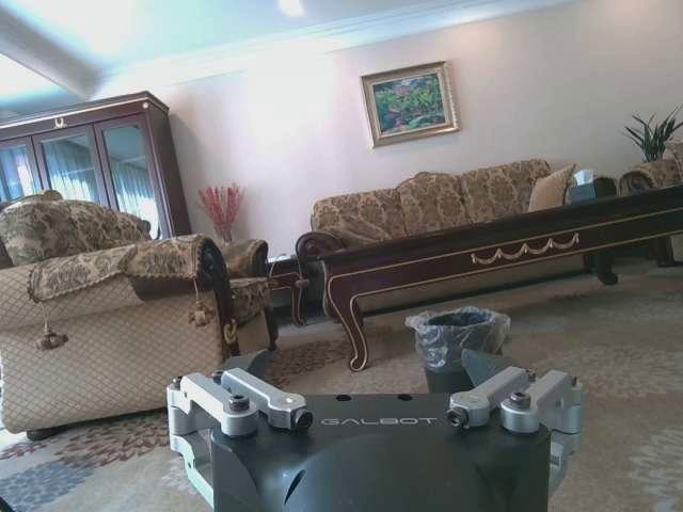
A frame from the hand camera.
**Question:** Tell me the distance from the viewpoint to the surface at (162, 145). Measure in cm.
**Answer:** Close to 357.3cm.

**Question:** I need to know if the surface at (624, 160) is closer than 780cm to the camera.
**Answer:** Yes.

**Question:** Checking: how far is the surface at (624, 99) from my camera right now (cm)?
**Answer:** That's 375.2cm.

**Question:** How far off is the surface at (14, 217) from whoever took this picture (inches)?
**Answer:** 62.1in, roughly.

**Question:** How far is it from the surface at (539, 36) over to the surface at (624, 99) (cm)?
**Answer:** Roughly 95.6cm in a straight line.

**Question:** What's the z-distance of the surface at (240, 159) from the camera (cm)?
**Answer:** It's roughly 383.6cm from the lens.

